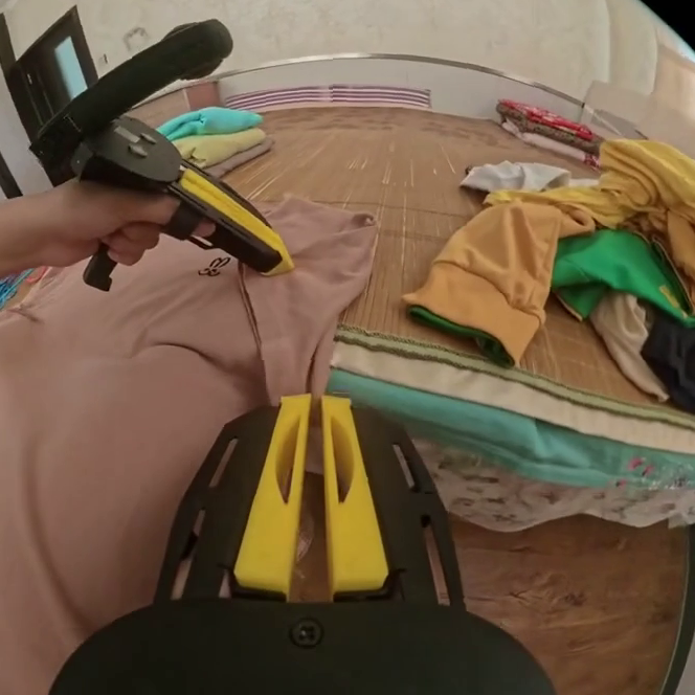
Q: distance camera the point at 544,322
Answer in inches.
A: 9.7 in
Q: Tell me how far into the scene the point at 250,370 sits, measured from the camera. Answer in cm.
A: 18.8 cm
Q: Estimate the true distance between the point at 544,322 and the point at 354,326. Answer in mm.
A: 182 mm
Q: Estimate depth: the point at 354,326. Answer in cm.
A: 22.4 cm
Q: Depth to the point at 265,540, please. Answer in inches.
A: 2.2 in
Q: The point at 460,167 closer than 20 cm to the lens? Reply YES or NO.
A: NO
